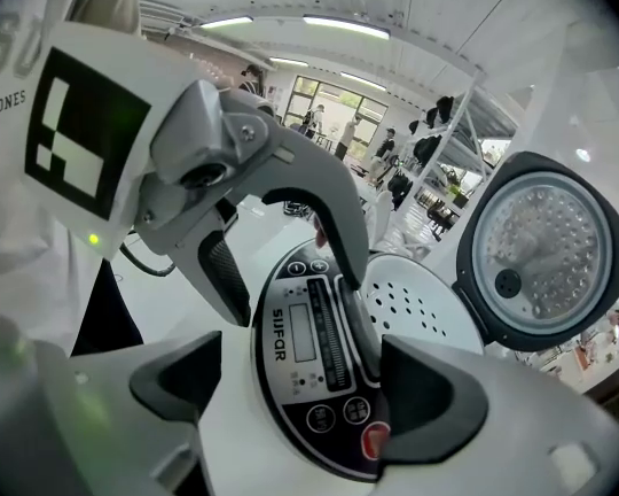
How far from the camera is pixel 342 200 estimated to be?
10.6 cm

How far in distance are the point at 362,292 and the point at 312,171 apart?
10.2 centimetres

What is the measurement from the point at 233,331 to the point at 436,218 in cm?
305.2

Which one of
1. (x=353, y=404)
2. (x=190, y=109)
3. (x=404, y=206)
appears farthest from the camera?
(x=404, y=206)

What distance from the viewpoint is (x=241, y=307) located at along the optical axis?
137mm

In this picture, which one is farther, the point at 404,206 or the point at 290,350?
the point at 404,206

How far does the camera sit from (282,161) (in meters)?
0.093

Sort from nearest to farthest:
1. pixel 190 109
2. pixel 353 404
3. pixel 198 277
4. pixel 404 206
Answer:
pixel 190 109 < pixel 353 404 < pixel 198 277 < pixel 404 206

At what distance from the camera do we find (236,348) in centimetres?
25.4

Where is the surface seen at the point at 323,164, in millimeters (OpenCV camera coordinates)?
(9, -50, 97)

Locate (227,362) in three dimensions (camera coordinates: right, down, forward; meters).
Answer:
(-0.132, 0.187, 0.233)

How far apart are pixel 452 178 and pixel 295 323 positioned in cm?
340.3

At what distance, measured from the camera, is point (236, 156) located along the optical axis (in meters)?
0.078

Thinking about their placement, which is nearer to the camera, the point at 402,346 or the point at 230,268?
the point at 402,346

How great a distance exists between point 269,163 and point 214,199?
0.129 feet

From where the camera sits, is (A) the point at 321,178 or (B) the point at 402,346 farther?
(A) the point at 321,178

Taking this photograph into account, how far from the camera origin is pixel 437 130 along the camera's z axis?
4.600 feet

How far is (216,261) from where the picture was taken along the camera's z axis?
121 mm

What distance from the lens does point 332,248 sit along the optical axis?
0.398 ft

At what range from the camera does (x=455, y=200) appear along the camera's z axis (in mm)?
1333

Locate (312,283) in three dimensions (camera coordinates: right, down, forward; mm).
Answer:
(2, 28, 136)

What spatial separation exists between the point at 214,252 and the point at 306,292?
0.251 feet

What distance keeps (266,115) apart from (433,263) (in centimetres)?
152.3
